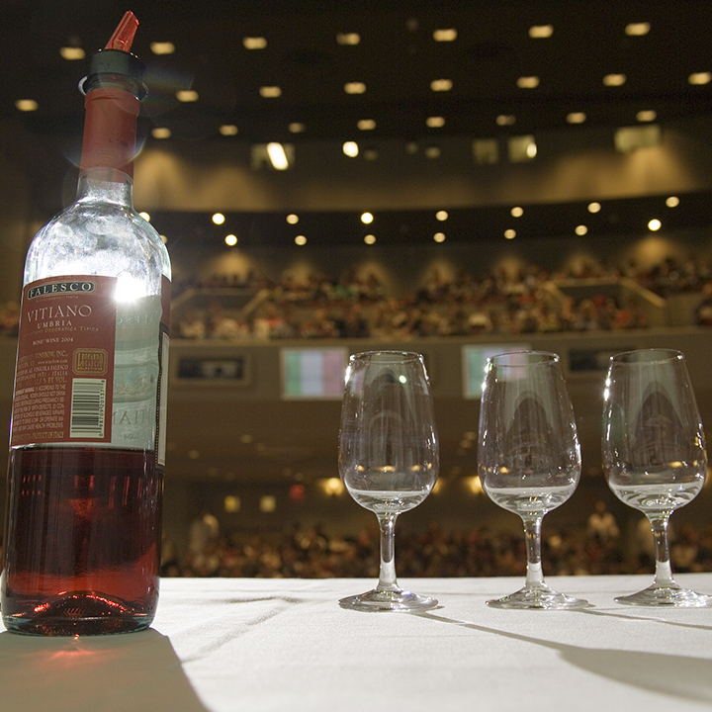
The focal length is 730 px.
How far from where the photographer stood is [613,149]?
11.3 metres

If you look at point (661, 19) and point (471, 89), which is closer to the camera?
point (661, 19)

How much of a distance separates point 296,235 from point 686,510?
26.8ft

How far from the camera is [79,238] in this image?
2.33ft

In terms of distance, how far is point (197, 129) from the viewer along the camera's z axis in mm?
11188

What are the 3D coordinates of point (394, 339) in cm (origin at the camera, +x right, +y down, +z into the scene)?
(47, -20, 907)

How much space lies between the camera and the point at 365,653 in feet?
1.66

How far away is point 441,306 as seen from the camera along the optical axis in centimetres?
1064

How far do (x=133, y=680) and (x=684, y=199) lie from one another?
12.2 m

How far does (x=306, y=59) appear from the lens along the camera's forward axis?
364 inches

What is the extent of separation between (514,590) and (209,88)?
9.88m

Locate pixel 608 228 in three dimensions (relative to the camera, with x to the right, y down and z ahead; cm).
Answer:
(423, -213, 1225)

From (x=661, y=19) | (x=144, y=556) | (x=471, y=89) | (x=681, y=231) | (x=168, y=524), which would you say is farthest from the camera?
(x=168, y=524)

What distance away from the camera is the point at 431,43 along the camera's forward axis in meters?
8.92

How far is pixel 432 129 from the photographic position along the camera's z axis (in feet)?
37.2

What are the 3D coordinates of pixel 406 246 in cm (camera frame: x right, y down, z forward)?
(89, -191, 1276)

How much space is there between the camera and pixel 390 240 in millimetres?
12672

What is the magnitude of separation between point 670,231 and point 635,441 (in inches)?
491

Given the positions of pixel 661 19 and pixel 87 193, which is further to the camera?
pixel 661 19

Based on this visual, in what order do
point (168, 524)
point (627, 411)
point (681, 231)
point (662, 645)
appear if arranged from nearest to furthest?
point (662, 645)
point (627, 411)
point (681, 231)
point (168, 524)

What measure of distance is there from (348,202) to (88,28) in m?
4.55

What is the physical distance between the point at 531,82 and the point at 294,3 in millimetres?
3482

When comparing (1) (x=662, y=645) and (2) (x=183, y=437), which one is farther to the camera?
(2) (x=183, y=437)
